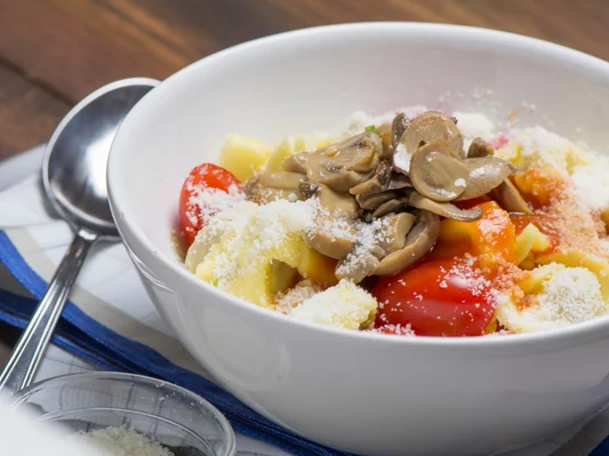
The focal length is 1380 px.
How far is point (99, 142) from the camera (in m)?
0.459
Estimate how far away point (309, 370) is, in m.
0.331
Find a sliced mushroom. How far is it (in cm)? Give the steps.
Pixel: (345, 161)
Opposite edges: (307, 178), (382, 146)
Apparent size = √((382 − 307)² + (178 − 146)²) = 82 px
Real size ≈ 2.3 cm
Distance from the camera = focal length × real size ÷ apparent size = 1380 × 2.3 ÷ 82 = 38.7 cm
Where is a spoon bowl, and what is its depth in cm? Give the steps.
Pixel: (88, 156)
Opposite edges: (67, 222), (111, 84)
Apparent size = √((111 − 67)² + (222 − 84)²) = 145 px
Real size ≈ 4.7 cm
Distance from the camera = focal length × real size ÷ apparent size = 1380 × 4.7 ÷ 145 = 44.7 cm
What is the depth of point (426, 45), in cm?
45.8
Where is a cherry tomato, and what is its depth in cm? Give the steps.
Pixel: (437, 300)
Opposite edges: (374, 295), (493, 303)
Apparent size = √((493 − 374)² + (303 − 295)²) = 119 px
Real size ≈ 3.1 cm
Distance from the camera = focal length × real size ÷ apparent size = 1380 × 3.1 ÷ 119 = 35.9 cm
